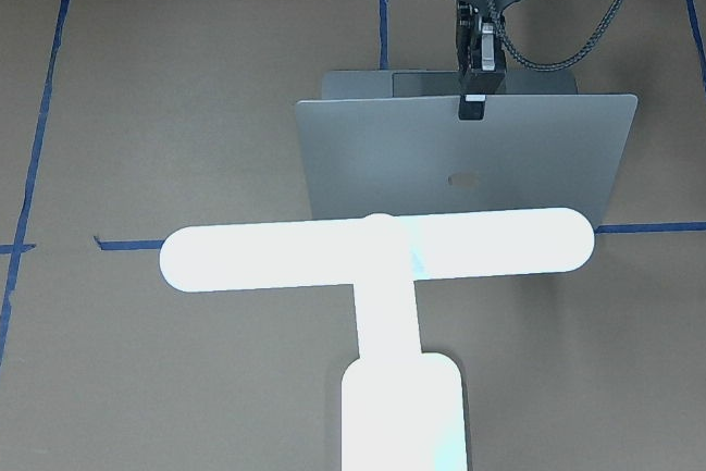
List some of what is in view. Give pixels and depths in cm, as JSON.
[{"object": "white desk lamp", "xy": [404, 459], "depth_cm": 42.5}]
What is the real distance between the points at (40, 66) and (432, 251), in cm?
65.7
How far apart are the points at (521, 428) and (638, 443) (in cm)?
11.8
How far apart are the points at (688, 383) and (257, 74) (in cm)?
60.1
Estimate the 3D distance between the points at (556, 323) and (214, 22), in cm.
54.9
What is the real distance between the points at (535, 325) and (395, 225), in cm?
38.2
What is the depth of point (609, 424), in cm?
76.2
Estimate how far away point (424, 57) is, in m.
0.929
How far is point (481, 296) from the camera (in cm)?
81.4
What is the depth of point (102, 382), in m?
0.757
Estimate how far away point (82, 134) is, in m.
0.869
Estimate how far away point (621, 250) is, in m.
0.842
